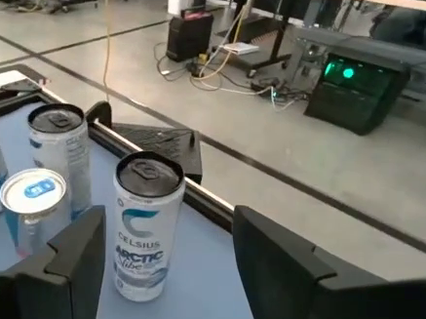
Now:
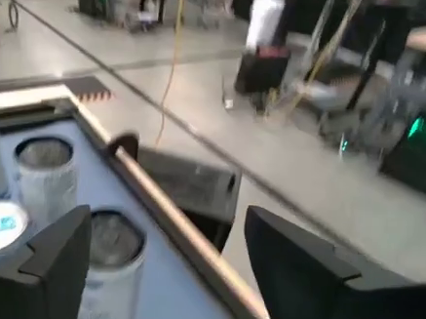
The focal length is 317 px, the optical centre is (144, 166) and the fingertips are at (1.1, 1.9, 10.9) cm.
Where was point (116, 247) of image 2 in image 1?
[159, 182]
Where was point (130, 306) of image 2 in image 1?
[173, 237]
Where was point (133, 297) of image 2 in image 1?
[175, 227]
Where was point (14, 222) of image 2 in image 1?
[52, 184]
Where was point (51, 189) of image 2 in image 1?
[71, 154]
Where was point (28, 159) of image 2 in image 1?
[43, 127]
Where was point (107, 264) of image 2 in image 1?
[154, 196]
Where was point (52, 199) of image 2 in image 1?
[72, 164]
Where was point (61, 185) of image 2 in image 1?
[78, 149]
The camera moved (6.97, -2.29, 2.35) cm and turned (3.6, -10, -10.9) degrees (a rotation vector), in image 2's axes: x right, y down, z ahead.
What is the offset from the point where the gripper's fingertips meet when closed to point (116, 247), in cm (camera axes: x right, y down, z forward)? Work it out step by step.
Match in image 1: (159, 182)
Lens distortion: small
Without the rotation = (159, 182) rotated by (-3.6, 10, 10.9) degrees = (210, 211)
Shift in x = 210 - 116 = 94 px
Pixels from centre = 210 - 144 = 66 px
Depth = (focal length * move right - pixels from centre * move ahead) / shift = (317 * 6.97 - 66 * 2.35) / 94 = (2209.49 - 155.1) / 94 = 2054.39 / 94 = 21.9 cm
Right of the camera = (x - centre x) * depth / focal length = (116 - 144) * 21.9 / 317 = -1.9 cm
Down from the camera = (y - centre y) * depth / focal length = (247 - 166) * 21.9 / 317 = 5.6 cm
From the fingertips = (right, down, depth) - fingertips = (-1.9, 5.6, 21.9) - (1.1, 1.9, 10.9) = (-3.0, 3.7, 11.0) cm
Between the fingers? no
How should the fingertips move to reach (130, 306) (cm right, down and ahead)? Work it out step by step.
Match in image 1: (173, 237)
Lens distortion: small
Without the rotation = (173, 237) rotated by (-3.6, 10, 10.9) degrees = (214, 270)
Shift in x = 214 - 130 = 84 px
Pixels from centre = 214 - 144 = 70 px
Depth = (focal length * move right - pixels from centre * move ahead) / shift = (317 * 6.97 - 70 * 2.35) / 84 = (2209.49 - 164.5) / 84 = 2044.99 / 84 = 24.3 cm
Right of the camera = (x - centre x) * depth / focal length = (130 - 144) * 24.3 / 317 = -1.1 cm
Down from the camera = (y - centre y) * depth / focal length = (306 - 166) * 24.3 / 317 = 10.7 cm
From the fingertips = (right, down, depth) - fingertips = (-1.1, 10.7, 24.3) - (1.1, 1.9, 10.9) = (-2.2, 8.8, 13.4) cm
Between the fingers? no
